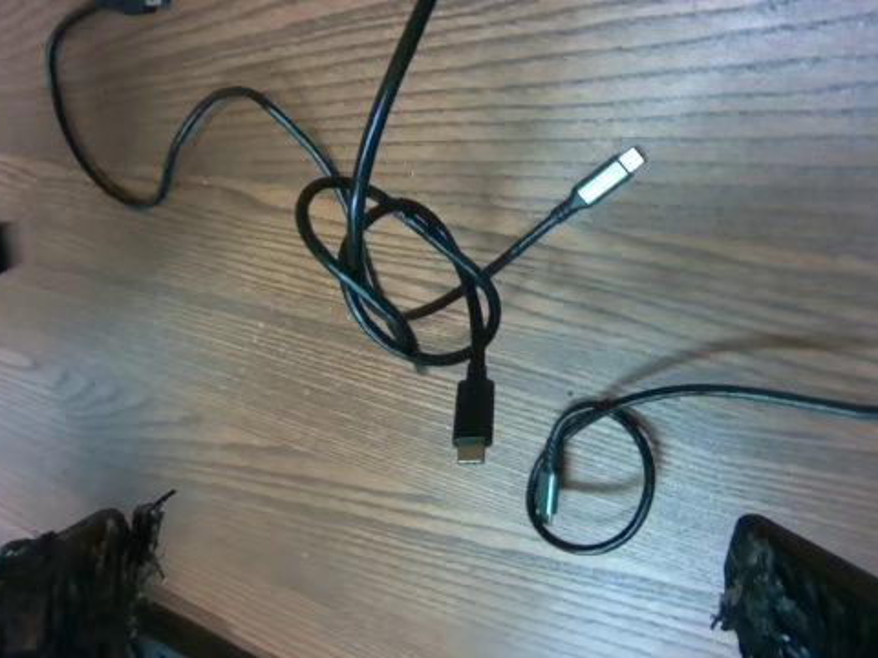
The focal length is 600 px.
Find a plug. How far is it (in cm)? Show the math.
Pixel: (476, 386)
Opposite edges: (471, 463), (475, 378)
Apparent size = sqrt((475 - 471)**2 + (463 - 378)**2) = 85 px
True size ~ 2.7 cm
Distance = focal length * true size / apparent size = 600 * 2.7 / 85 = 19.1 cm
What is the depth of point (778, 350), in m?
0.23
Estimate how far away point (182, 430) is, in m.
0.42
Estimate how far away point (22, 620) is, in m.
0.07
